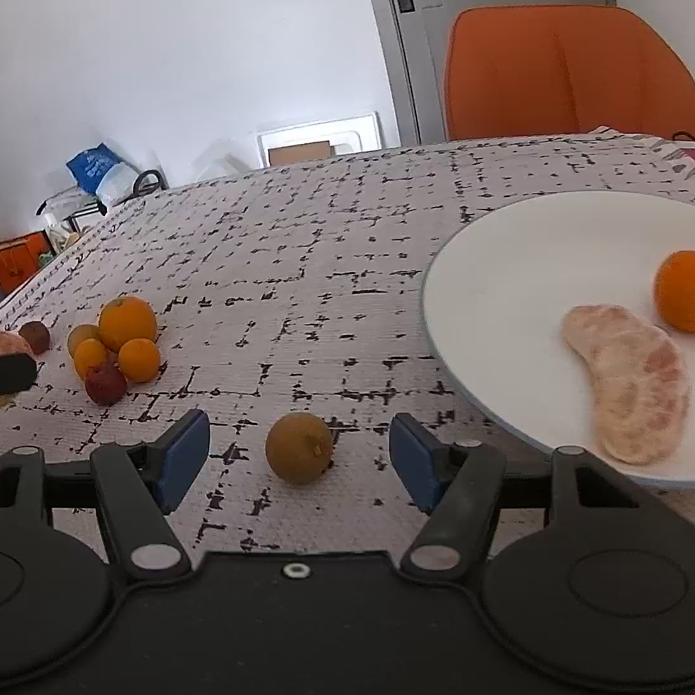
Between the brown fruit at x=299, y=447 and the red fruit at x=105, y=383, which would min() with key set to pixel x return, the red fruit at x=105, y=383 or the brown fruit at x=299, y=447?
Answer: the red fruit
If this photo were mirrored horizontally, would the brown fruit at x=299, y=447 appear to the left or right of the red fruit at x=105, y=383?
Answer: left
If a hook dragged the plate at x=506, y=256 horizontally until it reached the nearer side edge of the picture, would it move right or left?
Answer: right
